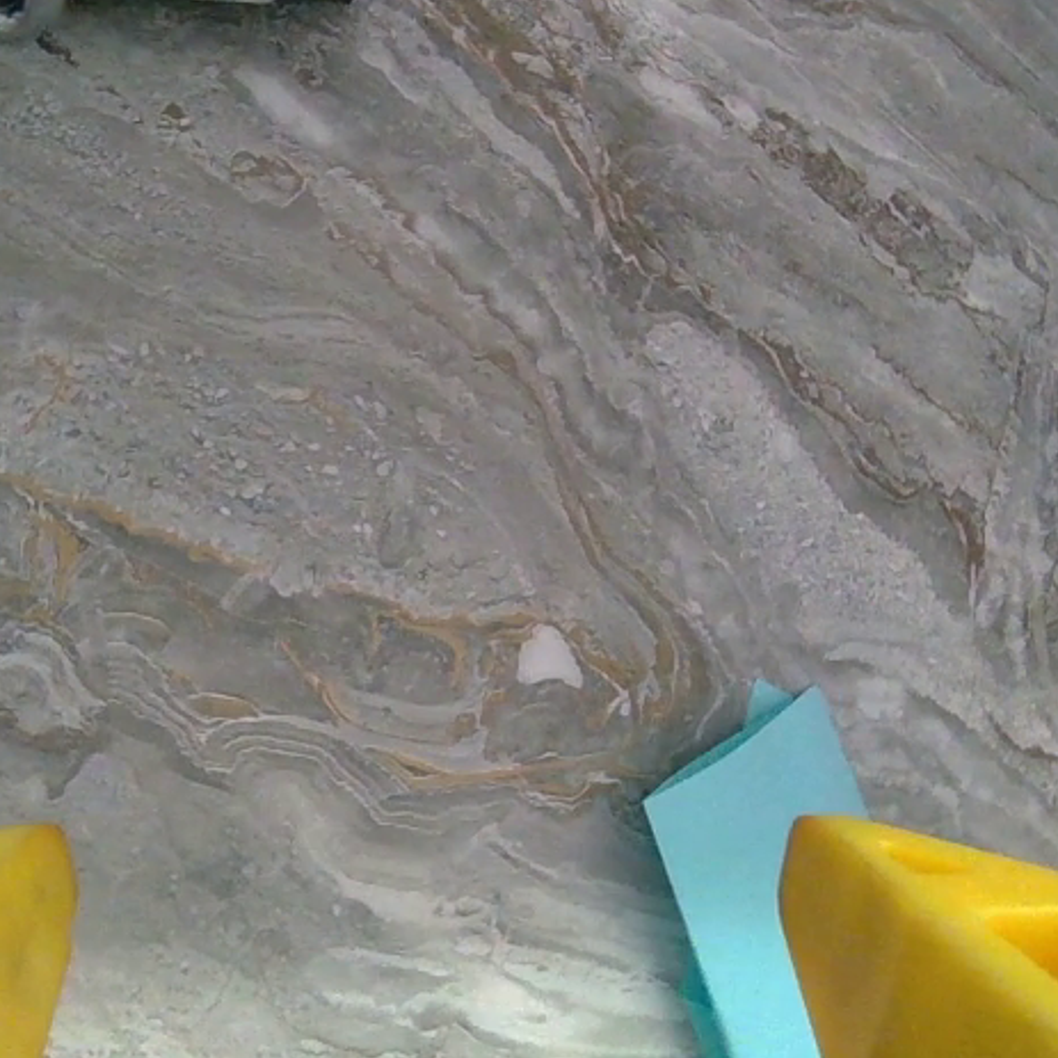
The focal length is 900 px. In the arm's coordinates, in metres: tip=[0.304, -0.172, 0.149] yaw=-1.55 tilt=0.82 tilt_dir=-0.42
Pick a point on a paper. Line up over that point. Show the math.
Paper: at (746, 819)
Where the gripper would land: (187, 825)
Gap right in the picture ≈ 0.163 m
Gap up in the picture ≈ -0.001 m
Picture right, in the arm's axes = (cos(yaw), sin(yaw)) = (cos(-1.55), sin(-1.55)) = (0.021, -1.000)
Picture up, in the arm's axes = (-sin(yaw), cos(yaw)) = (1.000, 0.021)
Move = gap right · picture right + gap up · picture up = 0.163 · (0.021, -1.000) + (-0.001) · (1.000, 0.021) = (0.002, -0.163) m
Goal = tip + move = (0.304, -0.172) + (0.002, -0.163) = (0.306, -0.335) m
Distance to move = √(0.002² + (-0.163)²) = 0.163 m
Lined up before moving (within 0.02 m)? 0.163 ≥ 0.02, so no
